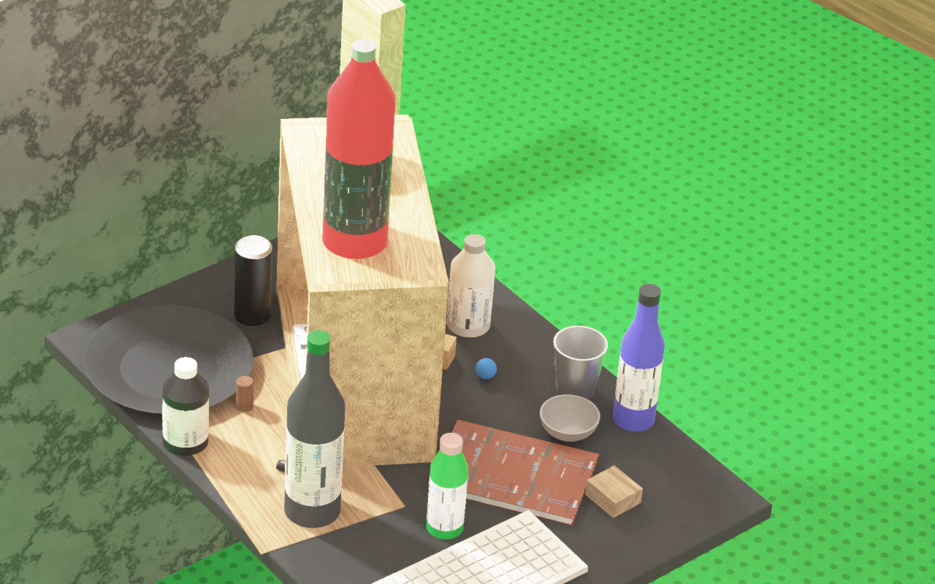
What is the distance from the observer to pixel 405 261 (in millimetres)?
3897

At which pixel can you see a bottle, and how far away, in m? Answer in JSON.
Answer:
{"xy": [447, 489], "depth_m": 3.883}

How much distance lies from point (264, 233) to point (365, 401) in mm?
739

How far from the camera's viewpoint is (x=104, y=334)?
4199 mm

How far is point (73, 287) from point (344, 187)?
0.755m

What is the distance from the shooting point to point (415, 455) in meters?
4.044

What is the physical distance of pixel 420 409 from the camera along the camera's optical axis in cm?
399.2

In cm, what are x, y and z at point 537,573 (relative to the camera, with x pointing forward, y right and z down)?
(387.5, 9.2, 37.1)

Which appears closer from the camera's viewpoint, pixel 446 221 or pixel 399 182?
pixel 399 182

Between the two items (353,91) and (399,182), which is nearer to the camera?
(353,91)

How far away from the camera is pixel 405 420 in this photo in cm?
400.0

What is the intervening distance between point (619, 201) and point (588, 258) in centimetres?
20.1

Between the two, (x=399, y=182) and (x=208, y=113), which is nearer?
(x=399, y=182)

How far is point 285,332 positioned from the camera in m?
4.232

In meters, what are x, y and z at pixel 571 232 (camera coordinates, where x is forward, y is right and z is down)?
(5.764, 0.204, -0.117)

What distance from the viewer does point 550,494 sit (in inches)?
157.55

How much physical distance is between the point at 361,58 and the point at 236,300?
63.0 centimetres

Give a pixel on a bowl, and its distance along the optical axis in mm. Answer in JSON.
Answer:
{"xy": [569, 417], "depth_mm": 4141}

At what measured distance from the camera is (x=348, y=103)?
3.749m
